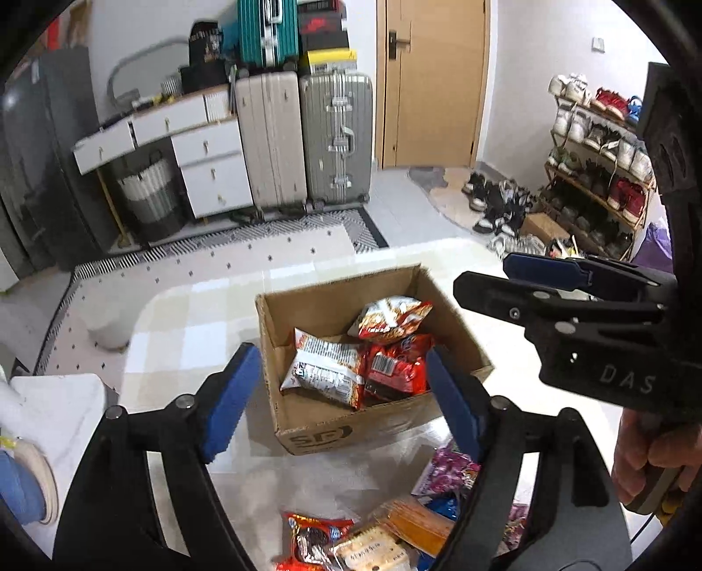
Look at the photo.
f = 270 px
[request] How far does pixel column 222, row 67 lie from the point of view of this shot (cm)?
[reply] 106.9 centimetres
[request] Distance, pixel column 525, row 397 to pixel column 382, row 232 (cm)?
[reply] 144.7 centimetres
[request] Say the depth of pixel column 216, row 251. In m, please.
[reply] 1.581 metres
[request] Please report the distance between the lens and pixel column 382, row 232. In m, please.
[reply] 1.704 metres
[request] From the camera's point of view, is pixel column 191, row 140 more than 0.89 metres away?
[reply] yes
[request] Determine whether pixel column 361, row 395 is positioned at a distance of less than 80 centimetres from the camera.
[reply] yes
